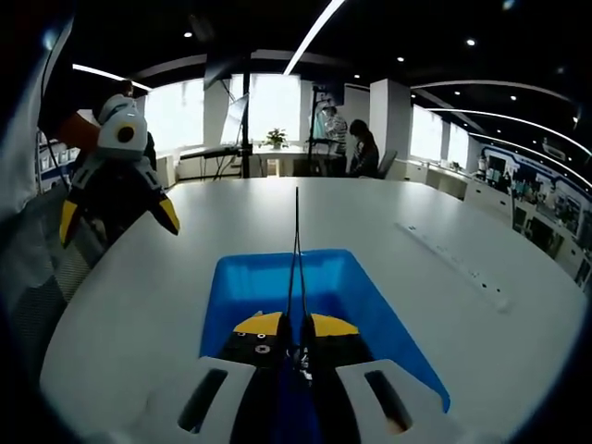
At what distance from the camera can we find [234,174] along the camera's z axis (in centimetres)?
365.5

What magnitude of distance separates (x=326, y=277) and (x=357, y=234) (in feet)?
0.548

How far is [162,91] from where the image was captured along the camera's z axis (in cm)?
280.4

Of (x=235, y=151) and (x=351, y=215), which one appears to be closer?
(x=351, y=215)

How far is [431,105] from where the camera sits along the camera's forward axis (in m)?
3.475

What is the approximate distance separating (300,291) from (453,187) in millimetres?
3146

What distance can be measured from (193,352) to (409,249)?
327mm

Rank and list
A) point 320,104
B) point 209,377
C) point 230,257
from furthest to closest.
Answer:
point 320,104 → point 230,257 → point 209,377

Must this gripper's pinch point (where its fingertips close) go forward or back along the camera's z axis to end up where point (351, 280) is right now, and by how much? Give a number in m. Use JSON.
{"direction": "forward", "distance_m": 0.040}

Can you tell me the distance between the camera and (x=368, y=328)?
131mm

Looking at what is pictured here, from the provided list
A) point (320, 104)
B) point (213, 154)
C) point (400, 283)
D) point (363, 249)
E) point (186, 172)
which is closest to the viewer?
point (400, 283)

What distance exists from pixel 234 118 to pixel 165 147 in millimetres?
3937

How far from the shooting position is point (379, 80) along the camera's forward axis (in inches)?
118.01

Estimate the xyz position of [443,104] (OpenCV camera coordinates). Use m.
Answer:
(3.701, -3.132, 3.134)

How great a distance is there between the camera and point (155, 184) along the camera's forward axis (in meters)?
0.209

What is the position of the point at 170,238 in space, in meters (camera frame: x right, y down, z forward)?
(-0.220, 0.019, 0.288)

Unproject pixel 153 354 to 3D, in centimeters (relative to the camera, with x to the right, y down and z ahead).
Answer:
(-12.4, 11.0, 10.5)

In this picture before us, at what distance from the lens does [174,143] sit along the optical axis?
3413 mm

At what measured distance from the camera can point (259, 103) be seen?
11.144 ft

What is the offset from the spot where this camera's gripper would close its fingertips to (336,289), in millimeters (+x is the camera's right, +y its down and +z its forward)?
(35, 1, 64)

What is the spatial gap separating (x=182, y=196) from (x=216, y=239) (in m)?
0.320

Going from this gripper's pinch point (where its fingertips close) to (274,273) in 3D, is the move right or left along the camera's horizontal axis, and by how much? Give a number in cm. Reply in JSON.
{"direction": "left", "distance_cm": 2.5}

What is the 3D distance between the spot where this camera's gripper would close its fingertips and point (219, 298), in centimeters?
6.6

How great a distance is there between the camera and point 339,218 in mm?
390

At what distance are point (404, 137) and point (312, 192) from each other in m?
4.050

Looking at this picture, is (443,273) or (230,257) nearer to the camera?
(230,257)

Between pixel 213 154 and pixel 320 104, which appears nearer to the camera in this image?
pixel 213 154
